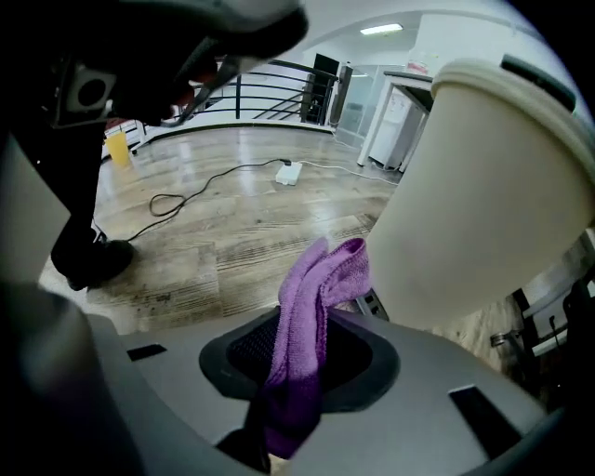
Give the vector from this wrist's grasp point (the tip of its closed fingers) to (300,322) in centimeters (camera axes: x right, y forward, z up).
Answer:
(0.7, -2.1, -0.1)

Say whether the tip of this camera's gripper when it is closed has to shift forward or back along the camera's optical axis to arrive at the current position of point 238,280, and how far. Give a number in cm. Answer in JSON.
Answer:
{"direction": "forward", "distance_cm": 17.9}

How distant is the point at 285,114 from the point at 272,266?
3880mm

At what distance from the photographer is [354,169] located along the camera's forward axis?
2.977 ft

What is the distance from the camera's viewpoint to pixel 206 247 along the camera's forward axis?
0.321m

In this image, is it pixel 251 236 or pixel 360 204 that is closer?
pixel 251 236

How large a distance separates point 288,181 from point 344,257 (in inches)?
21.19

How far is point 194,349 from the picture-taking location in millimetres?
44

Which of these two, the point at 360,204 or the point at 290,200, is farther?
the point at 360,204

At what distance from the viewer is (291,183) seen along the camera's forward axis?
0.574 metres

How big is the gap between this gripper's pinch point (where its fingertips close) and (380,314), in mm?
225

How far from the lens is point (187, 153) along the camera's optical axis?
0.750 meters

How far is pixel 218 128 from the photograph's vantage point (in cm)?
146.3

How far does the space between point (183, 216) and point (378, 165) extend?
155.4 cm

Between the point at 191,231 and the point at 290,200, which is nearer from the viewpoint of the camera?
the point at 191,231

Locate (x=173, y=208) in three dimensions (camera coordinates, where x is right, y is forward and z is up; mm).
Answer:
(-443, 390, 108)

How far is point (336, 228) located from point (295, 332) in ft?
1.285

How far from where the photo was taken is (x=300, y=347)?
78 millimetres

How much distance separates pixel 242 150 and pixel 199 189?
1.845ft

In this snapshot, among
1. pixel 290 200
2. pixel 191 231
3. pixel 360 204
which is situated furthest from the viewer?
pixel 360 204

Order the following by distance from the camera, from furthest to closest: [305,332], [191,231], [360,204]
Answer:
[360,204], [191,231], [305,332]

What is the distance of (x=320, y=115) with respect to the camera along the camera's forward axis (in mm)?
2053

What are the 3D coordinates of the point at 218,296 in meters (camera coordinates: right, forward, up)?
(-0.166, 0.254, -0.116)

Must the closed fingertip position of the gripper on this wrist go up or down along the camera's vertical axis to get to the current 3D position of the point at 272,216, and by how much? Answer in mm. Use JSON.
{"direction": "up", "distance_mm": 126}

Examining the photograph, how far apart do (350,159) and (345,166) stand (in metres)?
0.288

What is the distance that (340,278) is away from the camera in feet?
0.340

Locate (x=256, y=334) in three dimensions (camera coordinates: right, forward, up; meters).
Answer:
(-0.025, 0.070, -0.054)
